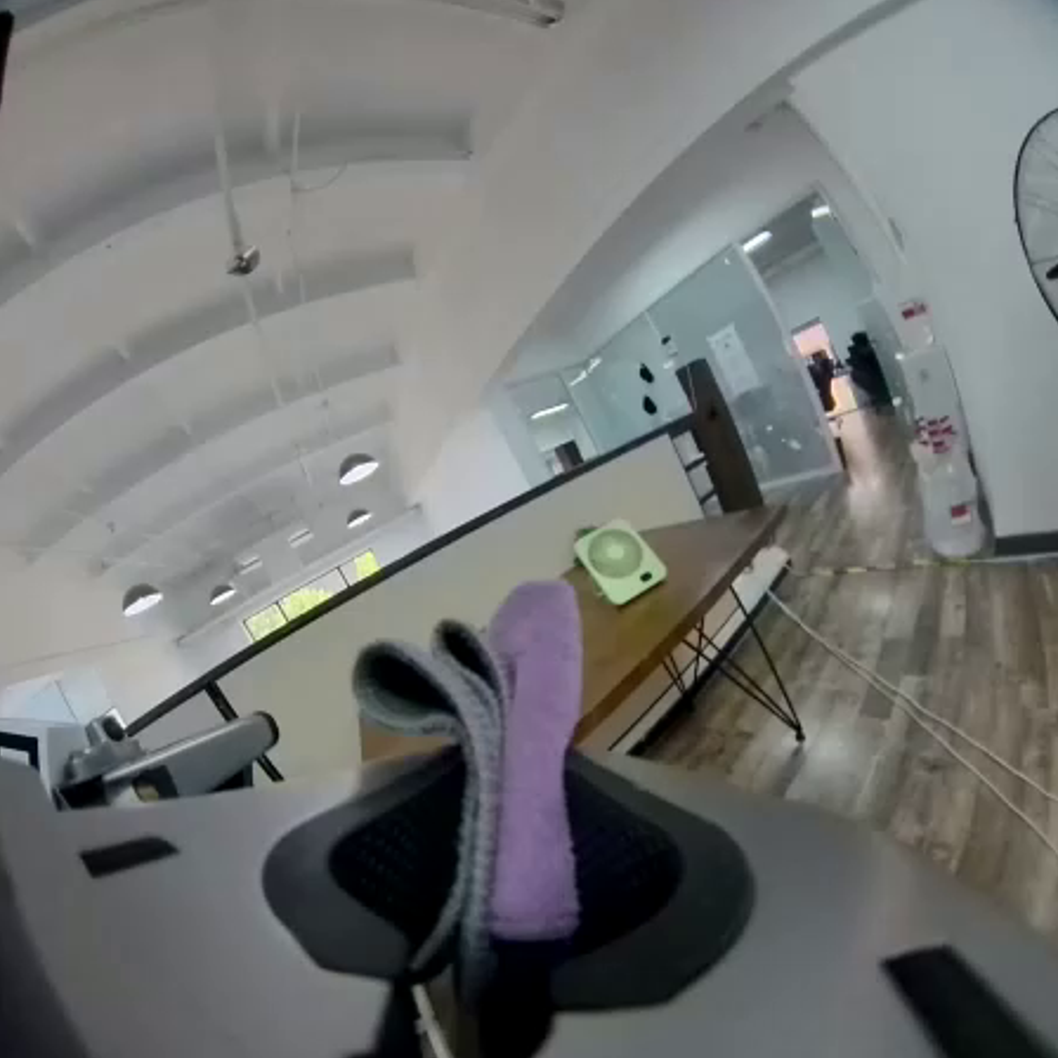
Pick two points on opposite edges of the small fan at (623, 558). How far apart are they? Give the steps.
Physical span ≈ 12.7 cm
Edge pixels: (594, 577), (646, 544)
Apparent span = √((646 − 594)² + (577 − 544)²) = 62 px
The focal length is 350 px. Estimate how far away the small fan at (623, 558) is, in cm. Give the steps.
Distance = focal length × physical span / apparent span = 350 × 12.7 / 62 = 71.7 cm
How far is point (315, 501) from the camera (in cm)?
519.0
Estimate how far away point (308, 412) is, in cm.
387.2
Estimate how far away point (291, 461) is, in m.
4.33
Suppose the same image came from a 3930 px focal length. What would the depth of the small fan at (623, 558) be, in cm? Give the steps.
Distance = focal length × physical span / apparent span = 3930 × 12.7 / 62 = 805.0 cm
